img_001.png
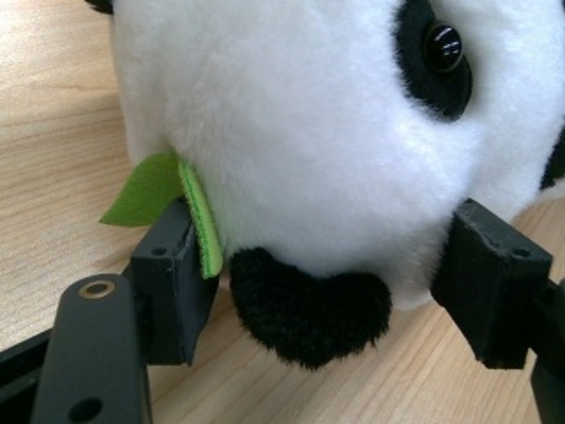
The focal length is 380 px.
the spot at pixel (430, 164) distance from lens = 8.9 cm
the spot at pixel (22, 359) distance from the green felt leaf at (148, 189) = 4.8 cm
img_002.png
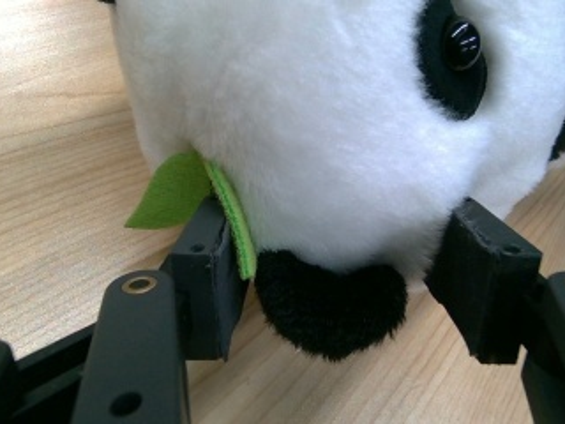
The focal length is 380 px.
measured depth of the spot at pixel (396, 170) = 8.4 cm
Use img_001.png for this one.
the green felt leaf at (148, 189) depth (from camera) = 9.8 cm
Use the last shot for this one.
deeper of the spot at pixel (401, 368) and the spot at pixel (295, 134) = the spot at pixel (401, 368)
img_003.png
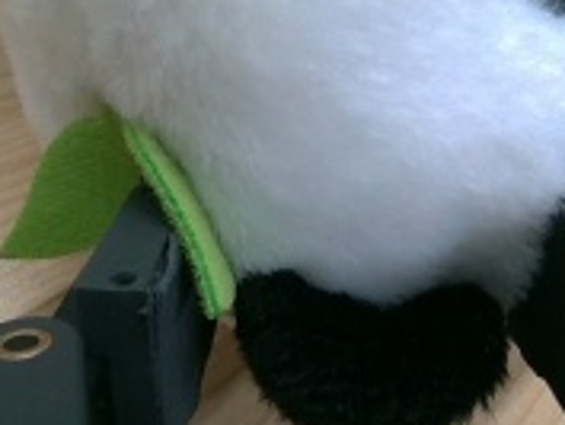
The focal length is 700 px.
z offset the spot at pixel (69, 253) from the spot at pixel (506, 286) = 4.3 cm
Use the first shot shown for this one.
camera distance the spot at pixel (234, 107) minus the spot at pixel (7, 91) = -5.1 cm
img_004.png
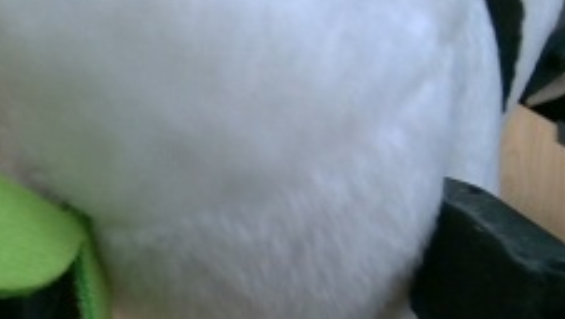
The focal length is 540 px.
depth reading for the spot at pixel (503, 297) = 7.4 cm
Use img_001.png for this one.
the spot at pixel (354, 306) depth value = 9.0 cm
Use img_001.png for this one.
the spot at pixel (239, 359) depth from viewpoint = 12.1 cm
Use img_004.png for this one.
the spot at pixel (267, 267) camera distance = 7.4 cm
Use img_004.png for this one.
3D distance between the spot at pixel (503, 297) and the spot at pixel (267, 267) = 3.1 cm
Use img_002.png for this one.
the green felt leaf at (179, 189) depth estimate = 9.9 cm
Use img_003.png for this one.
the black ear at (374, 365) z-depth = 9.2 cm
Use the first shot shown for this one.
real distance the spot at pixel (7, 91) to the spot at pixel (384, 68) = 13.1 cm
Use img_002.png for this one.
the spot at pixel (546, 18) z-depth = 8.2 cm
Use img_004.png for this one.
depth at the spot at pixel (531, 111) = 55.7 cm
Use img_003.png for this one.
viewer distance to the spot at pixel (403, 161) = 8.5 cm
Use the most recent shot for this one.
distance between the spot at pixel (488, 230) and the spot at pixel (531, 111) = 52.1 cm
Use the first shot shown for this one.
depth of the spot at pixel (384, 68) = 8.2 cm
